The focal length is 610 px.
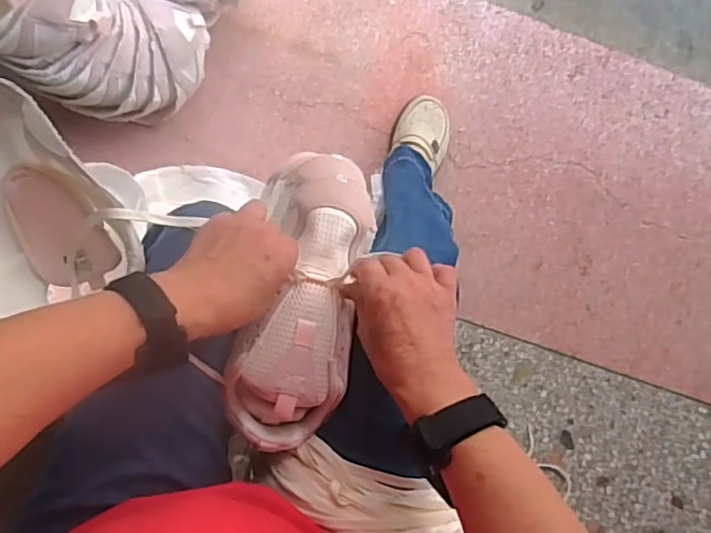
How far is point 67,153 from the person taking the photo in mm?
464

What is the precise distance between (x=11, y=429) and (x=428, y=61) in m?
0.891

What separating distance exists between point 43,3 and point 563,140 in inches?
31.38

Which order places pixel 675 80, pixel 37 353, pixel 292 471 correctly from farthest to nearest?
pixel 675 80
pixel 292 471
pixel 37 353

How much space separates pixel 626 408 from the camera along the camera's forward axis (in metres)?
1.036

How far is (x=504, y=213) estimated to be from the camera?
1.018m

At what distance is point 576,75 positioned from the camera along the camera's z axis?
1.085 metres

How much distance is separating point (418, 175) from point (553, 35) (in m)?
0.462

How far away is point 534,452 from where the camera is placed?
100.4 cm

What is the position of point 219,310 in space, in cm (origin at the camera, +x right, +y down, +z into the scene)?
(-9.0, 2.9, 39.3)

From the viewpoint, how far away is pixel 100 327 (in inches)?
13.26

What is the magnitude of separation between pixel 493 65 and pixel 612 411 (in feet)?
1.974

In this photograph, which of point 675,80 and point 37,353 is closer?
point 37,353

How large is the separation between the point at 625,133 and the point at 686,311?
318 mm

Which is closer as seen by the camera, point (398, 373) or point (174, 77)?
point (398, 373)

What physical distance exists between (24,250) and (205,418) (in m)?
0.229

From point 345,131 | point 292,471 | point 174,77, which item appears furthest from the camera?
point 345,131

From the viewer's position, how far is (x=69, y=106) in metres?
0.869

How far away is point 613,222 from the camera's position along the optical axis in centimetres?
105.8

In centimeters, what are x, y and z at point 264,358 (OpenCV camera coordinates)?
(-7.4, 7.4, 47.9)

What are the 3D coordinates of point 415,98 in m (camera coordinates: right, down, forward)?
(0.090, -0.264, 0.993)

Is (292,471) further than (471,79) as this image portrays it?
No

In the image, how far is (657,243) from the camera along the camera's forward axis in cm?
107.4
